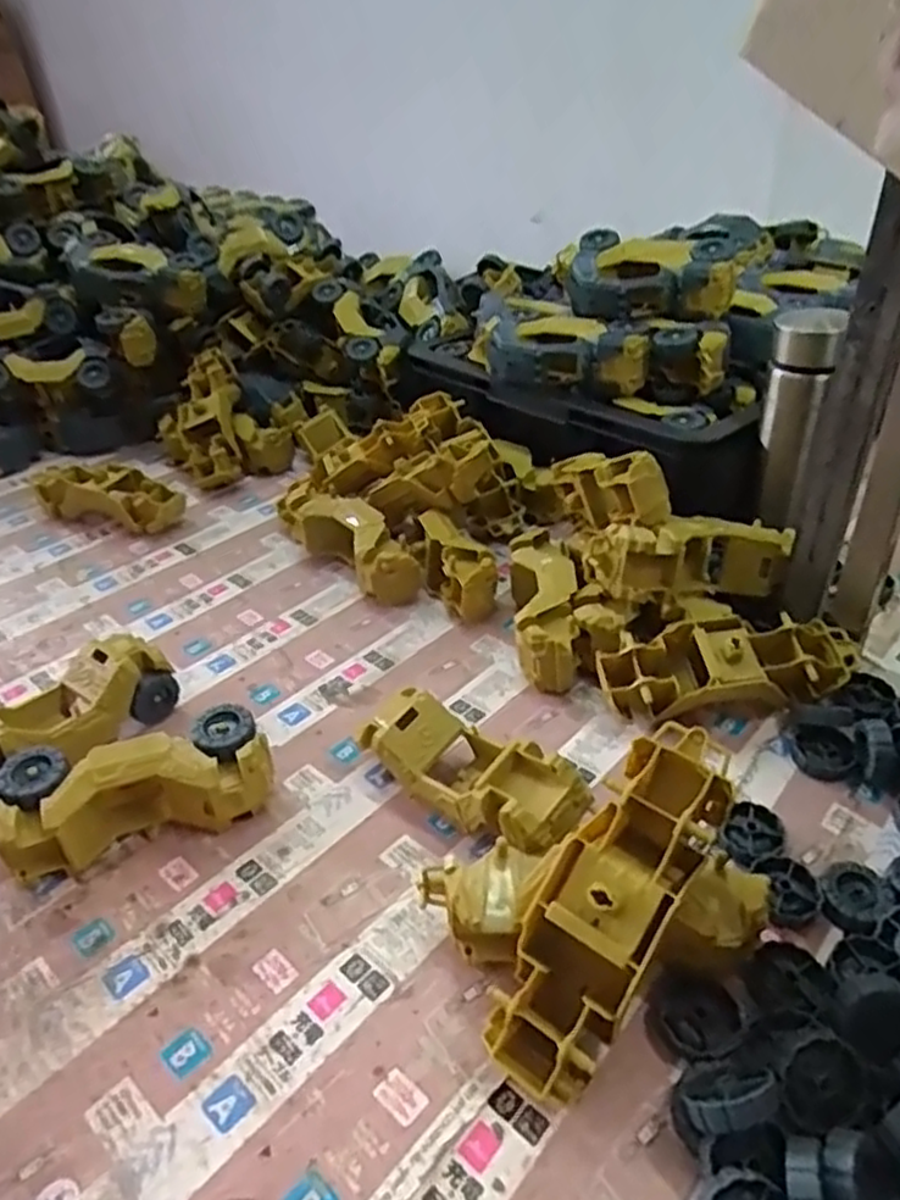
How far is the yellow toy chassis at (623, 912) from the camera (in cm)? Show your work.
Endpoints: (697, 728), (513, 1082)
Physical span ≈ 18.8 cm
Span in pixels = √((697 - 513)² + (1082 - 728)²) = 399 px
Focal length ≈ 810 px
Depth = focal length × physical span / span in pixels = 810 × 18.8 / 399 = 38.2 cm
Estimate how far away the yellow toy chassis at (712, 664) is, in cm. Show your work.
Endpoints: (596, 678), (859, 651)
Physical span ≈ 18.2 cm
Span in pixels = √((859 - 596)² + (678 - 651)²) = 264 px
Depth = focal length × physical span / span in pixels = 810 × 18.2 / 264 = 55.8 cm
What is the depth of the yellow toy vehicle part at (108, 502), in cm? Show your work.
Endpoints: (31, 480), (185, 510)
Physical span ≈ 16.5 cm
Span in pixels = √((185 - 31)² + (510 - 480)²) = 157 px
Depth = focal length × physical span / span in pixels = 810 × 16.5 / 157 = 85.1 cm
